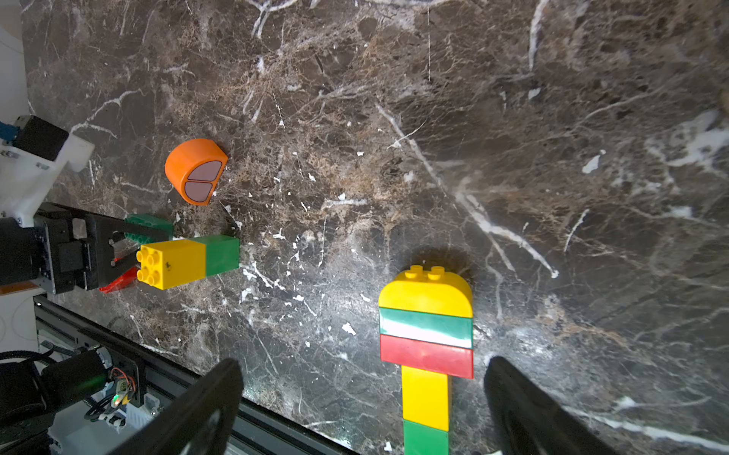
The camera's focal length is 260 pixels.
Query: I'd like the distance from the camera to the spot at pixel (x=335, y=121). (in mm) Number only.
Result: 224
Query: I want to know how far the spot at pixel (x=660, y=93) is from the camera. (in mm) Number only.
Result: 141
Query: From where this photo was taken, how far away is the spot at pixel (x=237, y=187)? (in mm) Number only.
Result: 278
Query: From where this photo was taken, how far away is the spot at pixel (x=458, y=79)? (in mm) Number only.
Result: 182
Query: Given 400mm, is the spot at pixel (x=462, y=112) nearer the camera than that? Return a boolean.
Result: true
Query: Estimate, in the real 3D scene, the distance from the spot at pixel (x=598, y=339) to the spot at pixel (x=660, y=93). (in mm) Number only.
Result: 139
Query: Would you say the spot at pixel (x=400, y=154) sits under 410mm away from the camera? Return a boolean.
Result: true
